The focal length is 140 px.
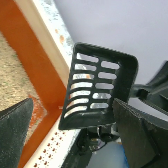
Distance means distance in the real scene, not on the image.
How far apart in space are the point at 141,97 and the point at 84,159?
0.44 m

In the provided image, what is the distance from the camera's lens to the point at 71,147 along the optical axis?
504mm

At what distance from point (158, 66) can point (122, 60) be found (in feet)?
1.76

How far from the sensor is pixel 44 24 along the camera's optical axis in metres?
0.28

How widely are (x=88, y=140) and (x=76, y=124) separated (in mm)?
450

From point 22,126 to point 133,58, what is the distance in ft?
0.52

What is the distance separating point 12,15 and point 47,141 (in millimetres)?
303

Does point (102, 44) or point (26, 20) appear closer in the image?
point (26, 20)

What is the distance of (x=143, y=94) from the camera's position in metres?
0.23

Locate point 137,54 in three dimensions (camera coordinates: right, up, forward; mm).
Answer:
(246, 135, 654)

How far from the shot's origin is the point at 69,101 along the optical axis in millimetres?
154

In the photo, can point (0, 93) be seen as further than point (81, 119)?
Yes

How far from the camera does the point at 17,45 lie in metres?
0.35

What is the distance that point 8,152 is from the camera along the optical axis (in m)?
0.09

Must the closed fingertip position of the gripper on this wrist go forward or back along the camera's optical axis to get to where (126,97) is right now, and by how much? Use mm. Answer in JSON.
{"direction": "forward", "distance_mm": 55}

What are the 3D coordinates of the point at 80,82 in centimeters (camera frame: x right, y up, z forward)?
(-0.4, 0.2, 15.4)

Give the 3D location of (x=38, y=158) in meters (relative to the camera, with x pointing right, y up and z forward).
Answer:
(-0.091, -0.149, 0.265)

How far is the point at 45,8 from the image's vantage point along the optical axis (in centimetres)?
55.7

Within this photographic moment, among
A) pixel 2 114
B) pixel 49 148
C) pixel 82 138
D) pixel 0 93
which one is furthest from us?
pixel 82 138

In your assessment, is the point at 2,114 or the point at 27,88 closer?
the point at 2,114

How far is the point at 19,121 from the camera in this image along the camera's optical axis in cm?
10.9

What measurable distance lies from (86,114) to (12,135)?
9.7 centimetres

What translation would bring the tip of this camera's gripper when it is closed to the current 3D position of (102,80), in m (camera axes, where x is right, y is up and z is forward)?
(0.036, 0.024, 0.031)

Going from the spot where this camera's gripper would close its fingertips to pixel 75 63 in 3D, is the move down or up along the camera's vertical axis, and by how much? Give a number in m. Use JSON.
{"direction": "up", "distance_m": 0.040}

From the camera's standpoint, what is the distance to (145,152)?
8.5 cm

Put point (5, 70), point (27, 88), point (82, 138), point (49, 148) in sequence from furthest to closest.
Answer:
point (82, 138), point (27, 88), point (5, 70), point (49, 148)

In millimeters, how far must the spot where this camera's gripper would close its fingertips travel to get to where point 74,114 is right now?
24
